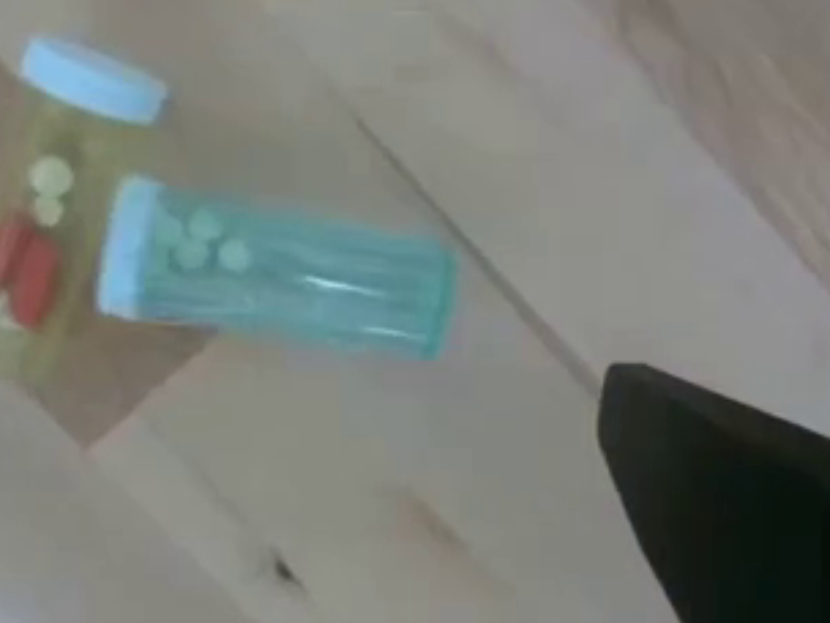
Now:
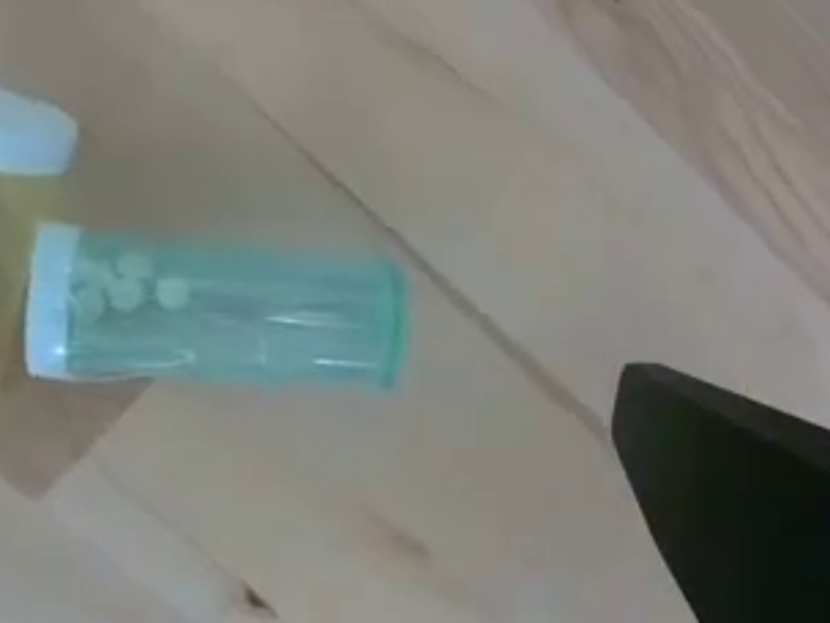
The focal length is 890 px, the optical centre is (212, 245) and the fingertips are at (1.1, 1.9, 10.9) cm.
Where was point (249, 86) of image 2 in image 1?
[326, 67]
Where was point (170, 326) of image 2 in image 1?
[234, 281]
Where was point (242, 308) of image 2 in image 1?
[301, 271]
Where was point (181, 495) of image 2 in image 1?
[224, 458]
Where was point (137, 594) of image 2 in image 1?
[171, 554]
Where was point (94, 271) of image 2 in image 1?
[167, 227]
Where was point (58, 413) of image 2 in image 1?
[116, 363]
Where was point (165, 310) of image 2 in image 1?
[227, 271]
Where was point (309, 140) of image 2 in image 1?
[377, 124]
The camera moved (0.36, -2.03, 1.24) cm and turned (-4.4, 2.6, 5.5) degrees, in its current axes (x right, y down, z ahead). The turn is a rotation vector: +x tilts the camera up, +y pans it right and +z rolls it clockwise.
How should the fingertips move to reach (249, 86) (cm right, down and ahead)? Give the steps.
Same point in image 1: (326, 67)
Lens distortion: small
With the camera's turn undone = (326, 67) rotated by (4.4, -2.6, -5.5) degrees = (266, -13)
Disparity in y = -13 - 86 = -99 px
Pixels from centre = -13 - 245 = -258 px
Depth = (focal length × move down - pixels from centre × move ahead) / disparity = (890 × (-2.03) - (-258) × 1.24) / (-99) = (-1806.7 - (-319.92)) / (-99) = -1486.78 / (-99) = 15.0 cm
Right of the camera = (x - centre x) × depth / focal length = (249 - 212) × 15.0 / 890 = 0.6 cm
Down from the camera = (y - centre y) × depth / focal length = (86 - 245) × 15.0 / 890 = -2.7 cm
Offset = (right, down, depth) - fingertips = (0.6, -2.7, 15.0) - (1.1, 1.9, 10.9) = (-0.5, -4.6, 4.1) cm
Would closing now pinch that exact spot? no
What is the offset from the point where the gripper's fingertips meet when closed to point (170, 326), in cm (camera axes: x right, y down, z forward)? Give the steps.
Same point in image 1: (234, 281)
Lens distortion: small
With the camera's turn undone = (234, 281) rotated by (4.4, -2.6, -5.5) degrees = (194, 212)
Disparity in y = 212 - 326 = -114 px
Pixels from centre = 212 - 245 = -33 px
Depth = (focal length × move down - pixels from centre × move ahead) / disparity = (890 × (-2.03) - (-33) × 1.24) / (-114) = (-1806.7 - (-40.92)) / (-114) = -1765.78 / (-114) = 15.5 cm
Right of the camera = (x - centre x) × depth / focal length = (170 - 212) × 15.5 / 890 = -0.7 cm
Down from the camera = (y - centre y) × depth / focal length = (326 - 245) × 15.5 / 890 = 1.4 cm
Offset = (right, down, depth) - fingertips = (-0.7, 1.4, 15.5) - (1.1, 1.9, 10.9) = (-1.8, -0.5, 4.6) cm
Would closing now pinch that exact spot? no
